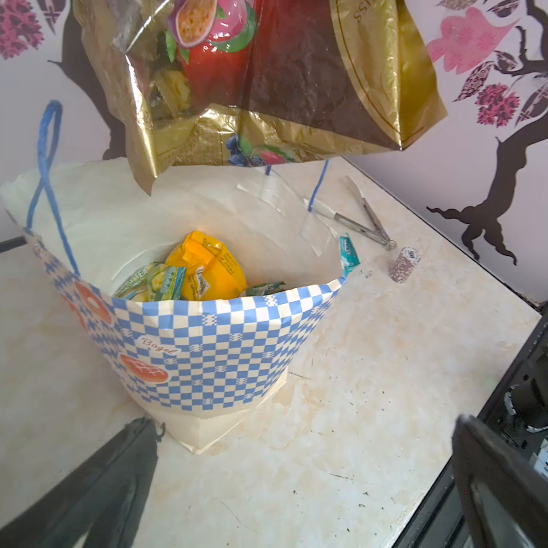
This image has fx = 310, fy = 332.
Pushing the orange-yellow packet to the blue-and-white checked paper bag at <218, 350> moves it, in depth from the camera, closer
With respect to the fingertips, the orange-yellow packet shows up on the left side of the frame.
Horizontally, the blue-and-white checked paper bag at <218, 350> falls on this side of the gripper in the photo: left
